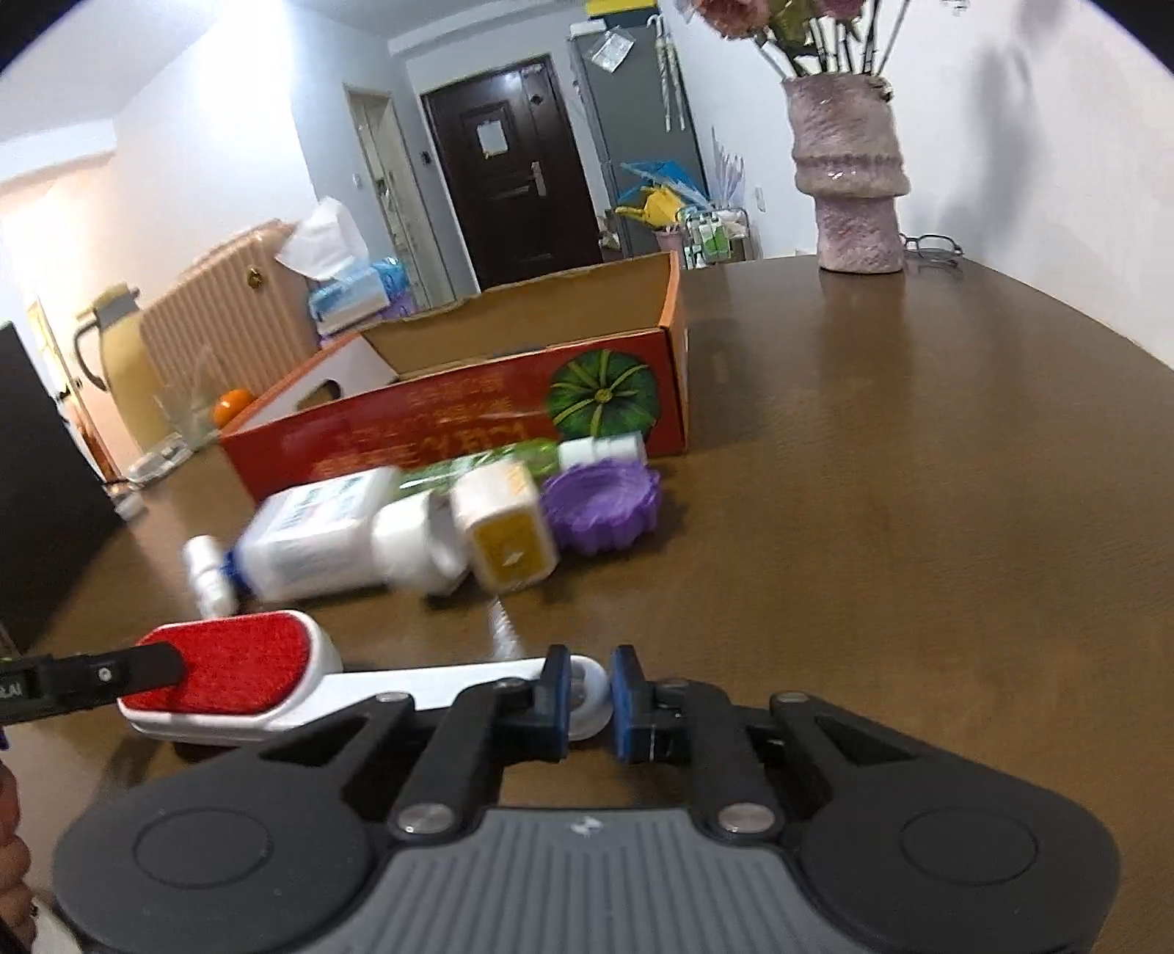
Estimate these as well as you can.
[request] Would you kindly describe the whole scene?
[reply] A gripper is reaching over a brown table, close to a white-handled item with a red pad. Behind it are various small containers, an open cardboard box and a vase. A dark door, a suitcase and white walls can be seen in the background.
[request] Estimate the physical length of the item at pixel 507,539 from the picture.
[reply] ~5.7 centimetres
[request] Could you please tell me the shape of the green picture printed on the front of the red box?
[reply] Round, like a pumpkin
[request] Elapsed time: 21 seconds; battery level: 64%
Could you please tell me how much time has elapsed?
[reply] 21 seconds
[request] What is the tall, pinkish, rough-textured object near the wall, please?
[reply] It is a vase holding flowers.
